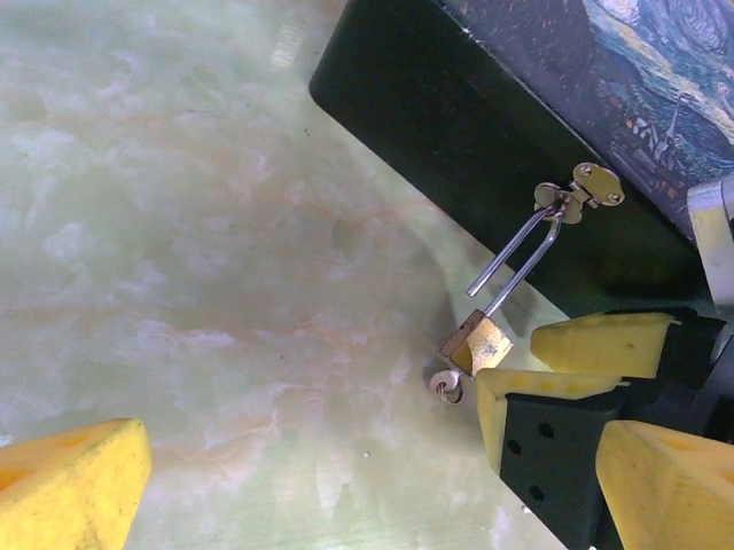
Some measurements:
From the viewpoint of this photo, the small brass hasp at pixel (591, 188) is 6.9 inches away.
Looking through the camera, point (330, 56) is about 7.8 inches away.
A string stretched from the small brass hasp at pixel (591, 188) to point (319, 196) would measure 4.6 inches.
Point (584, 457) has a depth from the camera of 5.5 inches.
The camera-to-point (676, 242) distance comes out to 7.0 inches.
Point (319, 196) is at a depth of 8.3 inches.
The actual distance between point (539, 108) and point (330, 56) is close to 3.7 inches.
